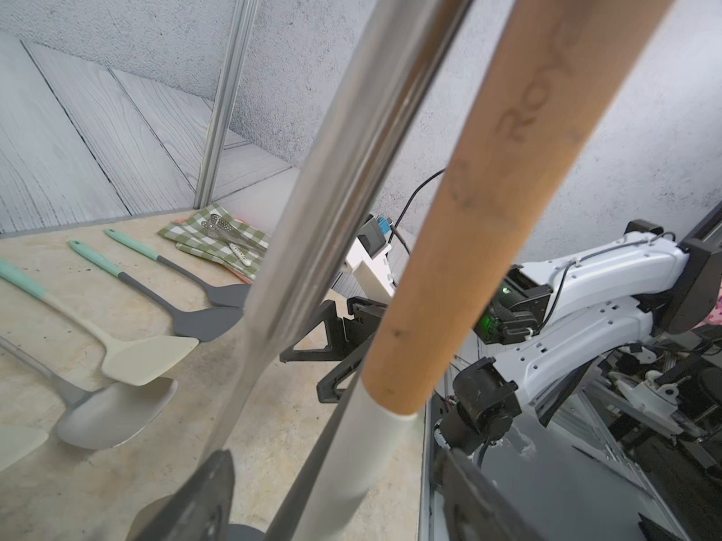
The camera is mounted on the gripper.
Laterally, the wooden handle at 569,49 lies away from the gripper tips by 1.5 inches right.
The distance from the camera to the wooden handle at 569,49 comes out to 1.9 inches.
For the fingers to point right at the wooden handle at 569,49, the wrist-cam view says move up.
